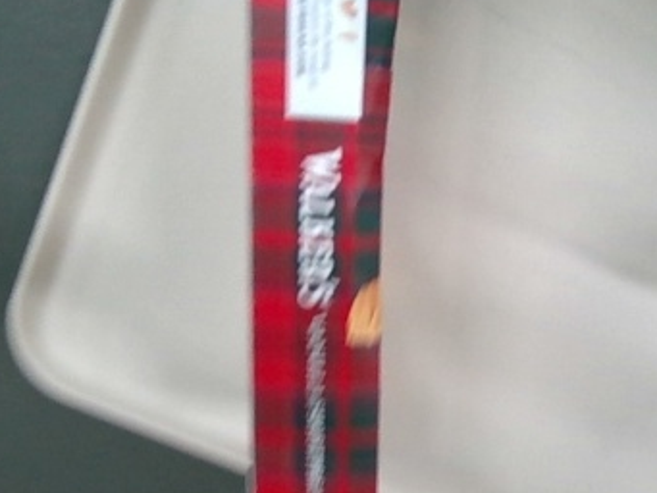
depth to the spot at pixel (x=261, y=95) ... 210 millimetres
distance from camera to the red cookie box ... 217 millimetres
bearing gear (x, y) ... not in frame
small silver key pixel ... not found
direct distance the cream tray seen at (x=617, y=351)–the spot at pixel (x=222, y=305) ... 174 millimetres
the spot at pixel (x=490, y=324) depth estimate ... 319 millimetres
